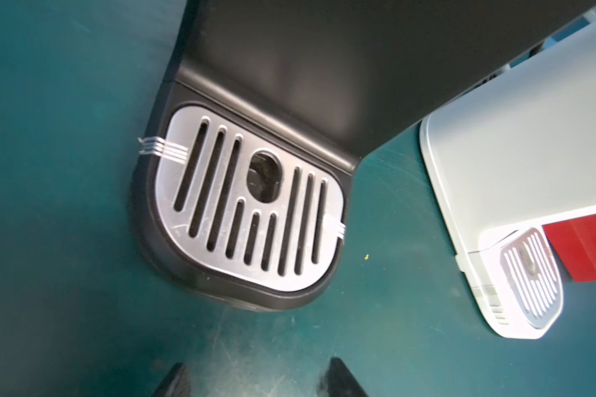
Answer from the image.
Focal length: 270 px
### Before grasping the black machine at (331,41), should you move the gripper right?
Yes

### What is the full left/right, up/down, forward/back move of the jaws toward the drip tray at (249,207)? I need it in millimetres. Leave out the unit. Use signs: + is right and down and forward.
-4, -22, 55

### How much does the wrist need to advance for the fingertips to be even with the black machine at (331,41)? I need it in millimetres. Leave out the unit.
63

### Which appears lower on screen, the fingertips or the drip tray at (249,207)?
The fingertips

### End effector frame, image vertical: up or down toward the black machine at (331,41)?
up

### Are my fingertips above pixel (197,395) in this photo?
Yes

